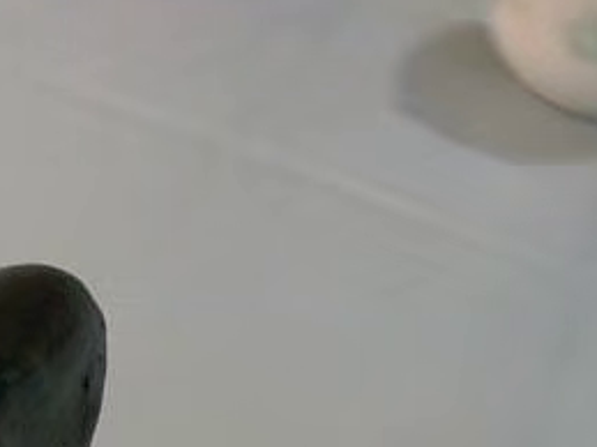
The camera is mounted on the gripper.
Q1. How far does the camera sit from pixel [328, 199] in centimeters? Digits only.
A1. 24.3

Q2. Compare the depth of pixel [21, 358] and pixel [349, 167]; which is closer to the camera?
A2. pixel [21, 358]

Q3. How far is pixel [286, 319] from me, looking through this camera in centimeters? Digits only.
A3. 20.9

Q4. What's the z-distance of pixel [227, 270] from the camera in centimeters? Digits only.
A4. 22.3

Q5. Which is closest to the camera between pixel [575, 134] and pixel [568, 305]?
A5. pixel [568, 305]

